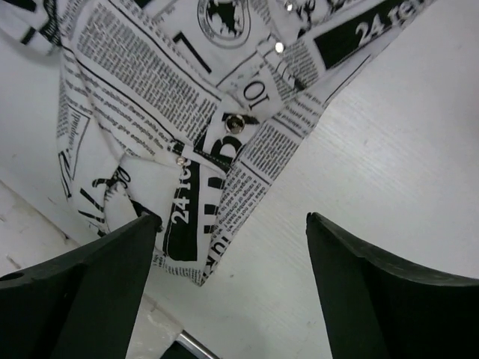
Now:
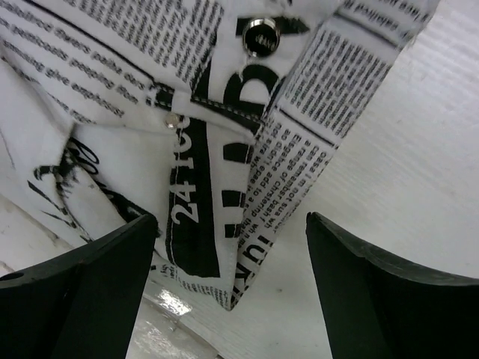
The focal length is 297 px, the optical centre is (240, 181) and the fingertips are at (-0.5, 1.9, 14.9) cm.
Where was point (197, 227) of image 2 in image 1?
[187, 226]
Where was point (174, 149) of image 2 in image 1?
[179, 177]
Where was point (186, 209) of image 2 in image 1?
[181, 214]
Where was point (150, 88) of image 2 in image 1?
[171, 141]
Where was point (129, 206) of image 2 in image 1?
[143, 210]
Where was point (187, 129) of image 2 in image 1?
[189, 166]
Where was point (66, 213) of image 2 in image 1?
[102, 211]
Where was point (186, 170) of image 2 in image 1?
[185, 190]
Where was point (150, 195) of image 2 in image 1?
[160, 204]
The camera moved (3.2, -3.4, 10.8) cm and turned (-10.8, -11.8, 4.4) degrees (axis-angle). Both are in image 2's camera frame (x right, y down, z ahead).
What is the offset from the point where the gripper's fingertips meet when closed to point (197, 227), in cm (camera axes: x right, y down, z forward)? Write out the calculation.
Match in image 1: (187, 226)
Lens distortion: small
Corrected for the turn = (187, 226) rotated by (10.8, 11.8, -4.4) degrees = (250, 171)
Parallax in y = 171 - 227 = -56 px
Pixels from centre = 171 - 181 = -10 px
Depth = (focal length * move down - pixels from centre * move ahead) / parallax = (297 * (-3.4) - (-10) * 10.8) / (-56) = (-1009.8 - (-108)) / (-56) = -901.8 / (-56) = 16.1 cm
Right of the camera = (x - centre x) * depth / focal length = (197 - 240) * 16.1 / 297 = -2.3 cm
Down from the camera = (y - centre y) * depth / focal length = (227 - 181) * 16.1 / 297 = 2.5 cm
Offset = (right, down, depth) - fingertips = (-2.3, 2.5, 16.1) - (-0.5, 1.9, 14.9) = (-1.8, 0.6, 1.2) cm
Between the fingers? maybe
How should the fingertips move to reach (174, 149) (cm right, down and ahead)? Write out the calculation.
Match in image 1: (179, 177)
Lens distortion: small
Corrected for the turn = (179, 177) rotated by (10.8, 11.8, -4.4) degrees = (238, 123)
Parallax in x = 238 - 174 = 64 px
Pixels from centre = 238 - 240 = -2 px
Depth = (focal length * move right - pixels from centre * move ahead) / parallax = (297 * 3.2 - (-2) * 10.8) / 64 = (950.4 - (-21.6)) / 64 = 972 / 64 = 15.2 cm
Right of the camera = (x - centre x) * depth / focal length = (174 - 240) * 15.2 / 297 = -3.4 cm
Down from the camera = (y - centre y) * depth / focal length = (149 - 181) * 15.2 / 297 = -1.6 cm
Offset = (right, down, depth) - fingertips = (-3.4, -1.6, 15.2) - (-0.5, 1.9, 14.9) = (-2.9, -3.5, 0.3) cm
Between the fingers? no
